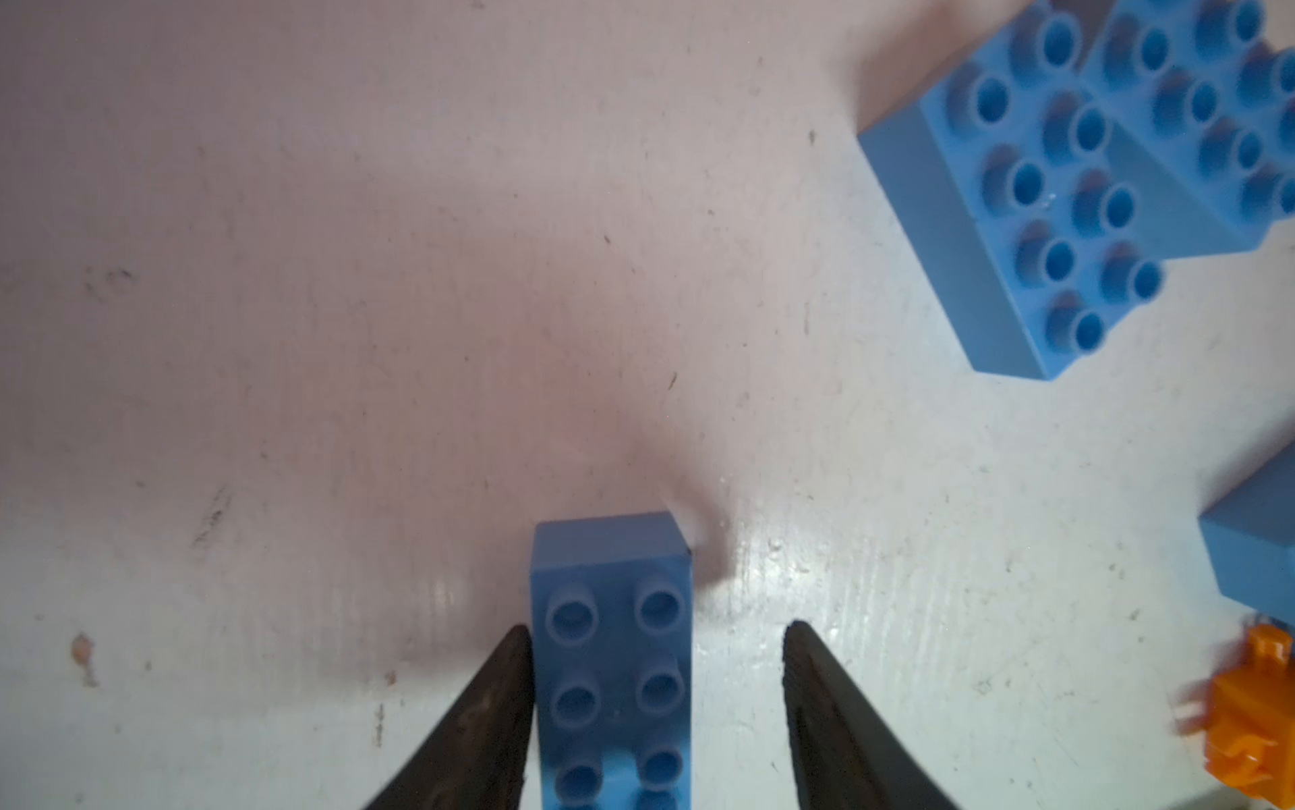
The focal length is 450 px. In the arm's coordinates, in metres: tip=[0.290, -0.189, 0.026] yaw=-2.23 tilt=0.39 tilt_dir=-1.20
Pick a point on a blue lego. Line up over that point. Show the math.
Blue lego: pixel (609, 566)
Where the gripper would land: (650, 654)
Offset right in the image ≈ -0.010 m
Offset up in the image ≈ 0.023 m
Image right, in the arm's axes = (cos(yaw), sin(yaw)) = (cos(-2.23), sin(-2.23)) = (-0.612, -0.790)
Image up, in the arm's axes = (-sin(yaw), cos(yaw)) = (0.790, -0.612)
Move = offset right × image right + offset up × image up = -0.010 × (-0.612, -0.790) + 0.023 × (0.790, -0.612) = (0.024, -0.006) m
Goal = tip + move = (0.290, -0.189) + (0.024, -0.006) = (0.314, -0.195) m
Distance to move = √(0.024² + (-0.006)²) = 0.025 m
Lined up to begin with (within 0.02 m)? 0.025 ≥ 0.02, so no
